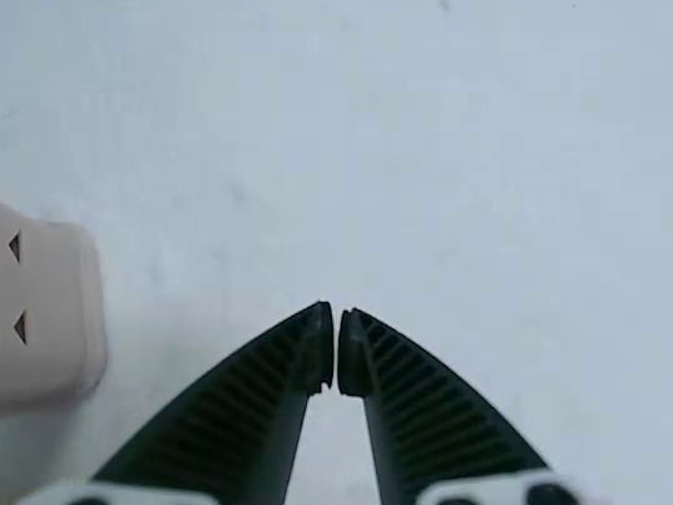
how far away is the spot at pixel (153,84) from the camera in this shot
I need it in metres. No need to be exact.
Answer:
0.24 m.
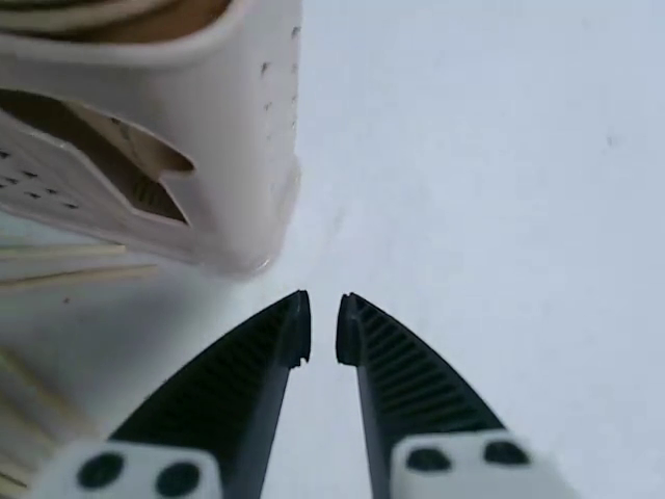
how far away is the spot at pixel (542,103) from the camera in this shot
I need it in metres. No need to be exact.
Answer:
0.27 m.
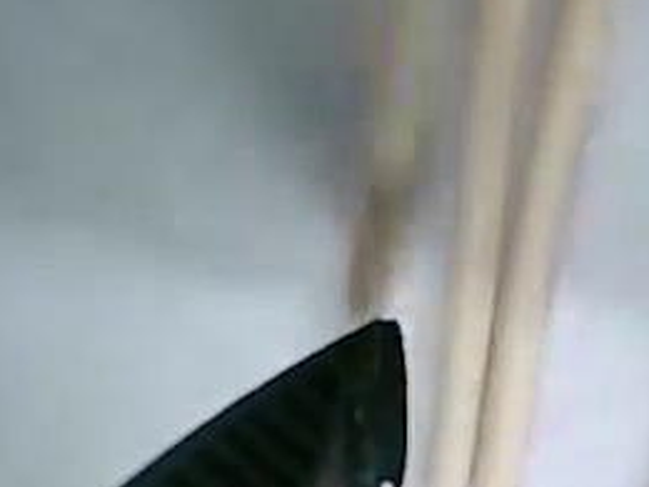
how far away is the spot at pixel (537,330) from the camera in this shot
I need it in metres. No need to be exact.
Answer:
0.14 m.
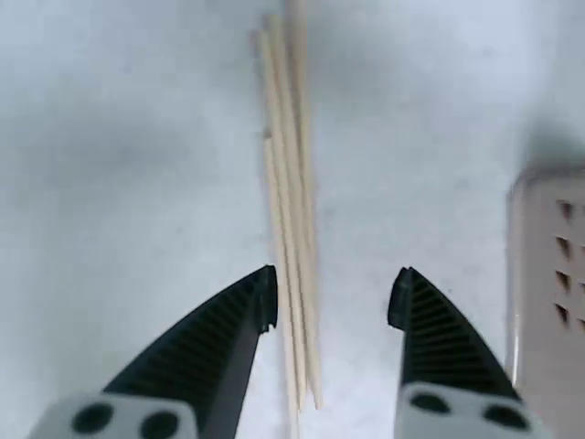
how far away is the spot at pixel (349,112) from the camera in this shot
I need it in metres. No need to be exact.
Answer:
0.20 m.
